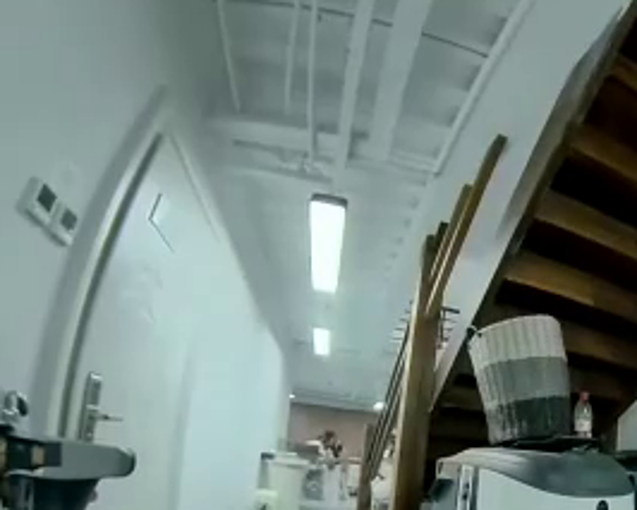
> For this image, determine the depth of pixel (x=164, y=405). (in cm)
Approximately 170.5 centimeters.
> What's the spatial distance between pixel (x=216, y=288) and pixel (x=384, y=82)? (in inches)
Around 59.6 inches, point to point.
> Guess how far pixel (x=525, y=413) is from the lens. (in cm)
I'd estimate 95.0 centimeters.
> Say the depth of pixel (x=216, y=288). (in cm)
237.7 centimeters, roughly.
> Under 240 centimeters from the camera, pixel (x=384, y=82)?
yep
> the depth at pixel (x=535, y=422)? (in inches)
36.2 inches or so.
